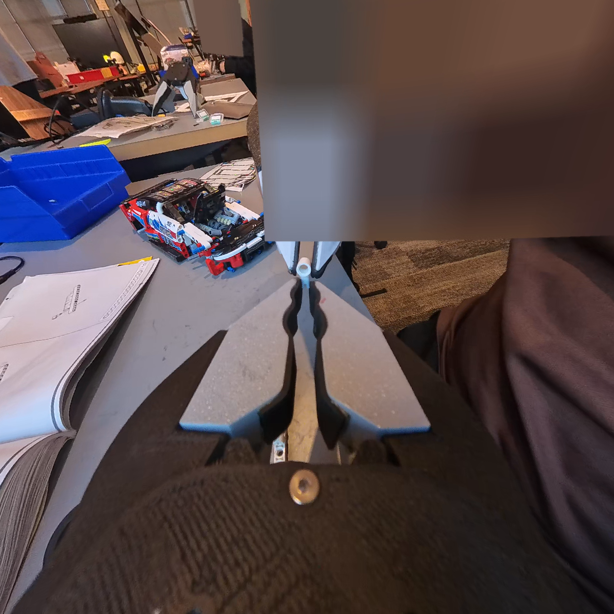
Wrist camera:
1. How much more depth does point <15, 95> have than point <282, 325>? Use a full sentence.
From the camera, point <15, 95> is more distant than point <282, 325> by 178.5 cm.
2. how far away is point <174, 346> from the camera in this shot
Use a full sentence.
From the viewpoint of this photo, point <174, 346> is 26.6 cm away.
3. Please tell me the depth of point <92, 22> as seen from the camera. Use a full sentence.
The photo places point <92, 22> at a depth of 476.4 cm.
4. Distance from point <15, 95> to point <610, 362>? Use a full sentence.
Between point <610, 362> and point <15, 95>, the distance is 329.3 cm.
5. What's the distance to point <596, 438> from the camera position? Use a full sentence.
Judging by eye, point <596, 438> is 15.9 cm from the camera.
